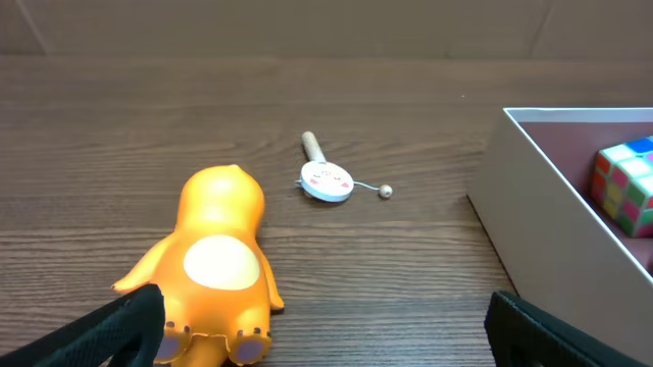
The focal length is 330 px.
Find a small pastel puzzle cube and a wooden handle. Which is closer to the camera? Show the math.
Small pastel puzzle cube: pixel (622, 179), depth: about 26.3 cm
Wooden handle: pixel (309, 141), depth: about 35.0 cm
Depths: 26.3 < 35.0
Closer to the camera: small pastel puzzle cube
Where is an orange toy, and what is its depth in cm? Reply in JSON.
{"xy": [207, 265], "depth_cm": 16.6}
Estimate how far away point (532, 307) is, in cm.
8.0
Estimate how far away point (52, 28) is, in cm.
50.9
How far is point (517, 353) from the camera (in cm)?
8.2
